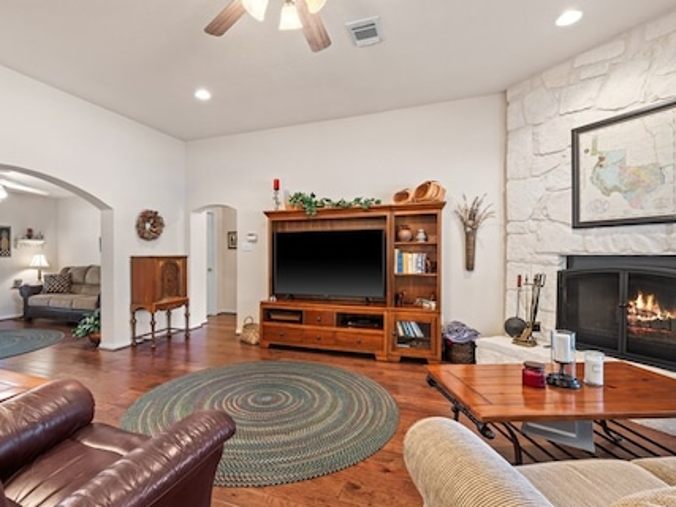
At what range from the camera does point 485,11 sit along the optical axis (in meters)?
2.48

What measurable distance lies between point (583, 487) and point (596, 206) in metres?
2.50

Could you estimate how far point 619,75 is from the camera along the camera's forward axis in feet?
9.49

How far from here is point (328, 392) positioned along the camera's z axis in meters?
2.92

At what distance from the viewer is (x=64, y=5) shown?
206 centimetres

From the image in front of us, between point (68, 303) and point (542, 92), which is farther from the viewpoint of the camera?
point (68, 303)

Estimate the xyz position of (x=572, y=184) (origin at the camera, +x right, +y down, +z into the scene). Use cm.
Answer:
(194, -59, 321)

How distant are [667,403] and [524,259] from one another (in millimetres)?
2041

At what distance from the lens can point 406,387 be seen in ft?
10.2

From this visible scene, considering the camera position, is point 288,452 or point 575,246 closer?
point 288,452

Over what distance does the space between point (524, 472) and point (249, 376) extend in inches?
96.4

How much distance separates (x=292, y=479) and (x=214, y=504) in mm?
398

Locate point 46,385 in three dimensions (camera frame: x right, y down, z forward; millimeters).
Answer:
(-1258, 566, 1378)

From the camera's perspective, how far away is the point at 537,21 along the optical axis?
2.63m

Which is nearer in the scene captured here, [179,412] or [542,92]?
[179,412]

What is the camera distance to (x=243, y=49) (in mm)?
2692

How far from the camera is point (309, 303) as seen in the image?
412 cm

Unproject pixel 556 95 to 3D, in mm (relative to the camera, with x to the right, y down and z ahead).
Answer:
(1880, -1393, 3307)

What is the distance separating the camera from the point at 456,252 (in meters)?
4.11

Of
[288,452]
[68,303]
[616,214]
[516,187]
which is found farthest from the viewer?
[68,303]

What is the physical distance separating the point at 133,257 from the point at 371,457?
11.7 ft

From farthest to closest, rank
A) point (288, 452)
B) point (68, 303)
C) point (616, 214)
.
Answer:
point (68, 303)
point (616, 214)
point (288, 452)

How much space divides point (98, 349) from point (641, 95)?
18.5ft
